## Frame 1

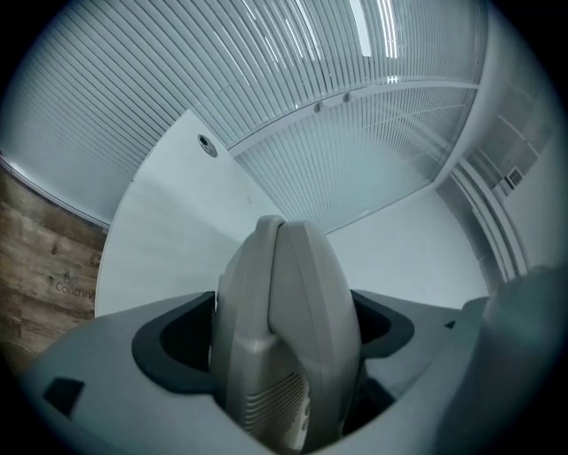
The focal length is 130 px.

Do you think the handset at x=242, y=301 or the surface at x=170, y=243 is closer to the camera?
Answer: the handset at x=242, y=301
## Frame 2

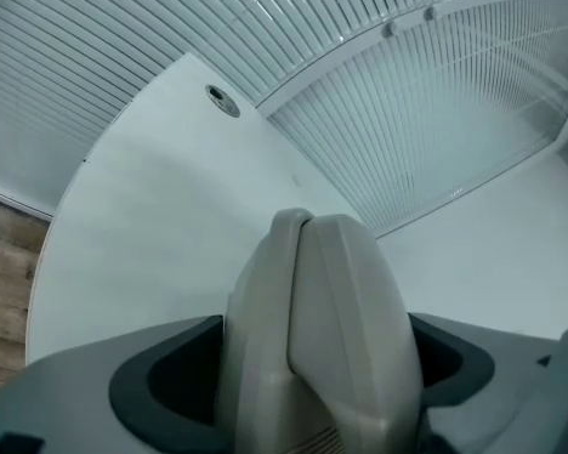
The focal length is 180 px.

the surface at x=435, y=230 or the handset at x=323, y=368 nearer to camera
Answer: the handset at x=323, y=368
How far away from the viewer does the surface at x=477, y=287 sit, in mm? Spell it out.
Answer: six hundred sixty-two millimetres
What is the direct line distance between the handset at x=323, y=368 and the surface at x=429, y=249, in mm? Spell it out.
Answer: one thousand two hundred seventeen millimetres
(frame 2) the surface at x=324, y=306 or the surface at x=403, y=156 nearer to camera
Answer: the surface at x=324, y=306
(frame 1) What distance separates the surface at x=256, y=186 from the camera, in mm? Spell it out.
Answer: five hundred twenty-nine millimetres
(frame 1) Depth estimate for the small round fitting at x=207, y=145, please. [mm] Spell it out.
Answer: two hundred seventy-two millimetres
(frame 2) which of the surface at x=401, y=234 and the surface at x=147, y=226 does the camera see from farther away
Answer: the surface at x=401, y=234
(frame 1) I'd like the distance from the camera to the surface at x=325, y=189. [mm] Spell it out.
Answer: seven hundred thirty-five millimetres
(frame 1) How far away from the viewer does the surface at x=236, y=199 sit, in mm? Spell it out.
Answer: three hundred sixteen millimetres
